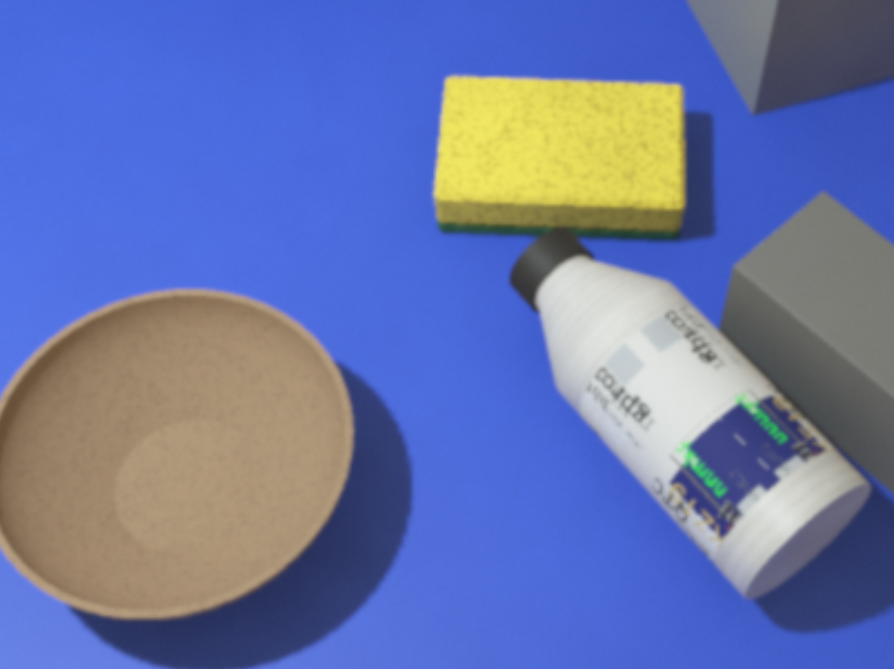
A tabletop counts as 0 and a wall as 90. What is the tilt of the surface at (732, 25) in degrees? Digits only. 90
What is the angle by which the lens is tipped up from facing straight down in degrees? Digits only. 32
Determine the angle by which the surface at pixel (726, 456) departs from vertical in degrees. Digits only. 66
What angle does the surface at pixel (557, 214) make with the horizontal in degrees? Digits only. 90
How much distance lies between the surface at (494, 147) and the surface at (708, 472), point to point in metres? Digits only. 0.17
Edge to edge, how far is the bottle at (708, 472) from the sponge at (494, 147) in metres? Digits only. 0.02
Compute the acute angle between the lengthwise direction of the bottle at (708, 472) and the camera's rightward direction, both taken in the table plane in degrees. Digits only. 54
